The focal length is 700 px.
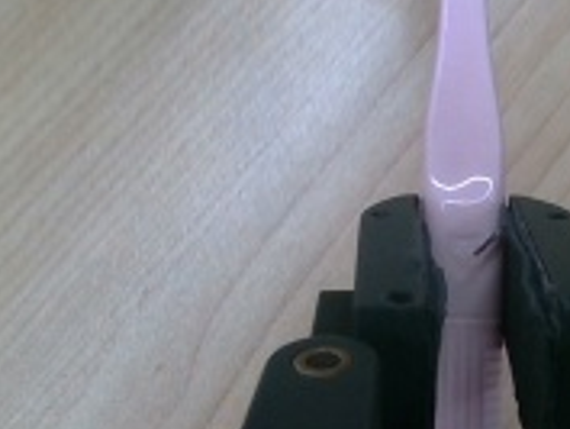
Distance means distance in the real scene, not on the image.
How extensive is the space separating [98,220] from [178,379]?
0.037 m

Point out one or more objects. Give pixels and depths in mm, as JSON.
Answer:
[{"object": "pink toothbrush", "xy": [465, 124], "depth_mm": 97}]

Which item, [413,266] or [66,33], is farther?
[66,33]

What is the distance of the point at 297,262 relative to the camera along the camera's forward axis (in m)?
0.149

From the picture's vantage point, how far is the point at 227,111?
0.505 feet

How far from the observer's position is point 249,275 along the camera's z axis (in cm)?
15.0

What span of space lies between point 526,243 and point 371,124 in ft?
0.212

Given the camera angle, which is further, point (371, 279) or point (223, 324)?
point (223, 324)

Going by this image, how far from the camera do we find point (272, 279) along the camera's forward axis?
0.150m

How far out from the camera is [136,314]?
0.153 metres

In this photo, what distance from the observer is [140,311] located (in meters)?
0.153

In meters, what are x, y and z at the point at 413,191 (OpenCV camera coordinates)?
(0.027, -0.005, 0.147)

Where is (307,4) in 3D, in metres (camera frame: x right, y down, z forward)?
(0.006, -0.044, 0.154)

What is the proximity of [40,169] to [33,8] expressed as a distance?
34 millimetres

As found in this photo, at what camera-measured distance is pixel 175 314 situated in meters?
0.152

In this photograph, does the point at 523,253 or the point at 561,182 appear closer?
the point at 523,253

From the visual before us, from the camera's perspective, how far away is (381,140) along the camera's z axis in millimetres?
149

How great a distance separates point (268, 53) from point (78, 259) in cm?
5.9
